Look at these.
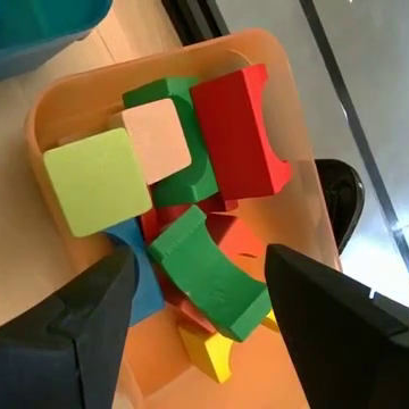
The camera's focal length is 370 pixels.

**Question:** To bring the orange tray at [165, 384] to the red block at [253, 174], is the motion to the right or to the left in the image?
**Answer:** Right.

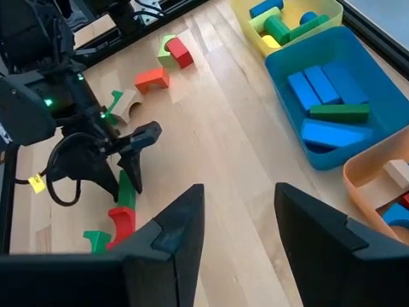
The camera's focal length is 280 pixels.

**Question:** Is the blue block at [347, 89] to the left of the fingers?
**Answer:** No.

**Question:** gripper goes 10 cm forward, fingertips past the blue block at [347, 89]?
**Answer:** No.

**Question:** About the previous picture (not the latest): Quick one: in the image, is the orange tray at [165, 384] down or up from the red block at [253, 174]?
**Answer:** Down.

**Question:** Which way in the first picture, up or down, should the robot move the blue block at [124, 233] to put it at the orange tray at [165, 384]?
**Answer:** Down.

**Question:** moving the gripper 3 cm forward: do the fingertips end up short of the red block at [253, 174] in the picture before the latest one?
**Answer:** Yes.

